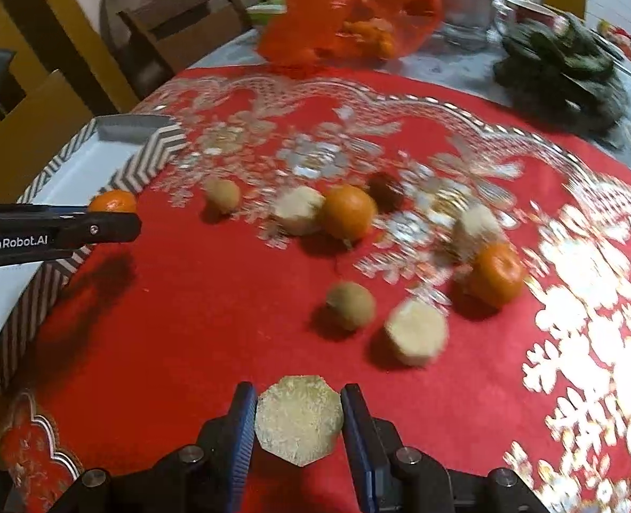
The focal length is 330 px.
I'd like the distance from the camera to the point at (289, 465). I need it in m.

0.136 metres.

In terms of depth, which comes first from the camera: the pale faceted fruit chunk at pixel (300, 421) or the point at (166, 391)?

The pale faceted fruit chunk at pixel (300, 421).

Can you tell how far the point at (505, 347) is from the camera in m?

0.150 metres.

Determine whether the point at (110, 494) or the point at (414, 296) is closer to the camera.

The point at (110, 494).

